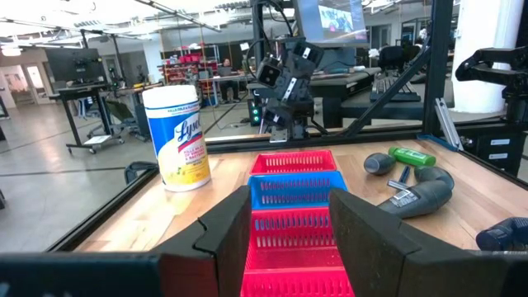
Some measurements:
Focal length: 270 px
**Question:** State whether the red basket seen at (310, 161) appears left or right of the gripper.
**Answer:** From what I can see, right.

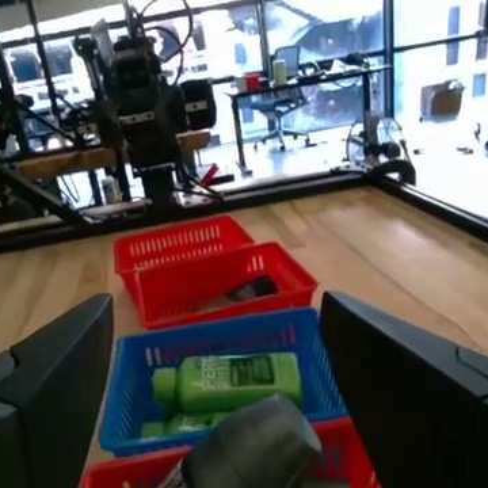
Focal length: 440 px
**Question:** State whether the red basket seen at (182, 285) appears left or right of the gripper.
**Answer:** From what I can see, left.

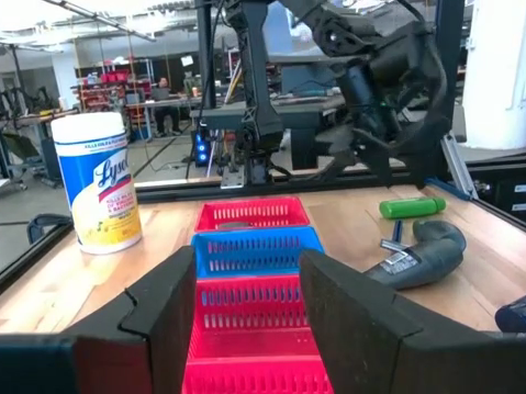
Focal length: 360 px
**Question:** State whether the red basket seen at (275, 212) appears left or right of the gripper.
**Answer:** From what I can see, right.

